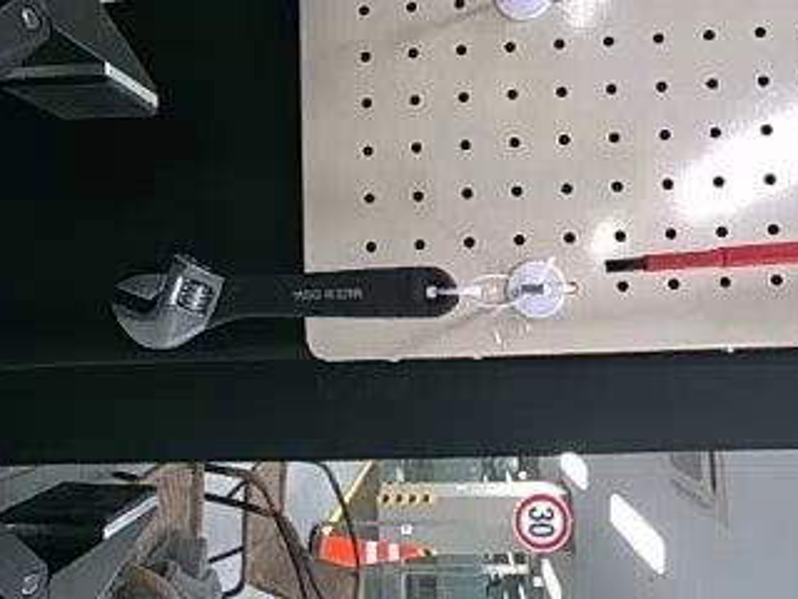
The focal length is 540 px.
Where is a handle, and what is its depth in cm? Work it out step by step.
Position in the image: (380, 293)
Edges: (219, 300), (424, 292)
Apparent size = sqrt((424 - 219)^2 + (300 - 292)^2) = 205 px
Actual size ≈ 8.8 cm
Distance = focal length * actual size / apparent size = 540 * 8.8 / 205 = 23.2 cm
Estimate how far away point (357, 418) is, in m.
0.351
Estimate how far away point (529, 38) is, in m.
0.322
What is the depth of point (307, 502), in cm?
321.0
